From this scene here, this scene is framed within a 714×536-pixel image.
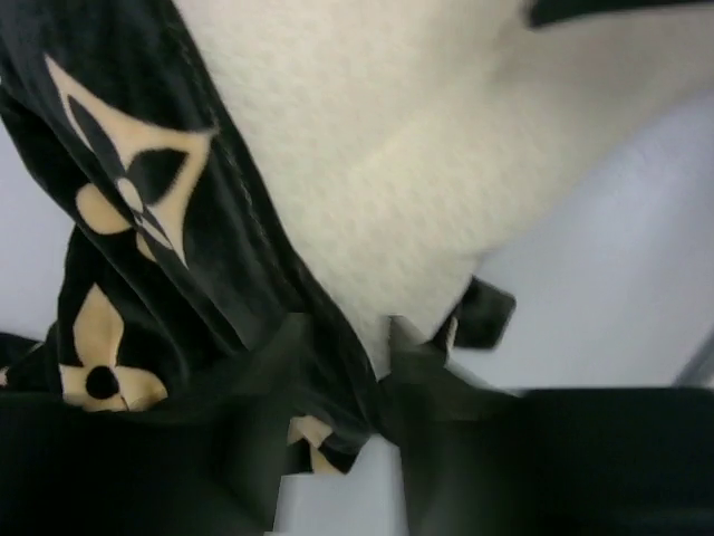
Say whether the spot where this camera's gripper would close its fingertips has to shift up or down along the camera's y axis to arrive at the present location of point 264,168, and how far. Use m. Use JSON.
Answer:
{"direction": "up", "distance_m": 0.074}

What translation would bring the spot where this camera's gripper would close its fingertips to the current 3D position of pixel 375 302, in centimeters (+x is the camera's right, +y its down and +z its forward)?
(1.5, 0.0, 10.2)

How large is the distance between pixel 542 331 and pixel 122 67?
340 millimetres

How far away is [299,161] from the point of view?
237 millimetres

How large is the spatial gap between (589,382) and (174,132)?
35.6 cm

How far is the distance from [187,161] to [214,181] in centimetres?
1.8

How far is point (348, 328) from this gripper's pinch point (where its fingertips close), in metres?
0.100

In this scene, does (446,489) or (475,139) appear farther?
(475,139)

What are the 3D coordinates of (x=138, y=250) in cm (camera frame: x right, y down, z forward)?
(-16.6, -1.8, 32.5)

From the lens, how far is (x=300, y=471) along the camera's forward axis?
39.2 cm

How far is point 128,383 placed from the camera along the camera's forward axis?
1.173 ft

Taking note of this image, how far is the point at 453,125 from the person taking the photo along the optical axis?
236 mm

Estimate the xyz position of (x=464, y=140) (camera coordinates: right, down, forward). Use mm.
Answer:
(57, -73, 237)

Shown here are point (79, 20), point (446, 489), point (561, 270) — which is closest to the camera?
point (446, 489)

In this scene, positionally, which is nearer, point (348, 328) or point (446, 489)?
point (446, 489)

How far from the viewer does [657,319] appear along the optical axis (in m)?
0.341

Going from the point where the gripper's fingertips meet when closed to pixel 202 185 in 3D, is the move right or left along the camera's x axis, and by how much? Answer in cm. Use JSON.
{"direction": "left", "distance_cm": 8.0}

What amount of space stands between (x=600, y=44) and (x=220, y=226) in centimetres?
23.4

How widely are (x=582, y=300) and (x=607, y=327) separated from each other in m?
0.030

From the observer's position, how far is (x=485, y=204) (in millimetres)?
243

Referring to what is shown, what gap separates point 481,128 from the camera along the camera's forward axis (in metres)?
0.237

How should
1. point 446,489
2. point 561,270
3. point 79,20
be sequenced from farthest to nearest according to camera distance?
point 561,270
point 79,20
point 446,489

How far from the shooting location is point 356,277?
248 millimetres

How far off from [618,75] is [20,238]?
48.9cm

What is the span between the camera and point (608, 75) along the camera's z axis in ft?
0.816

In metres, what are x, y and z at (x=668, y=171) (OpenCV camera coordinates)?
(0.229, -0.076, 0.319)

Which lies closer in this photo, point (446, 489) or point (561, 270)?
point (446, 489)
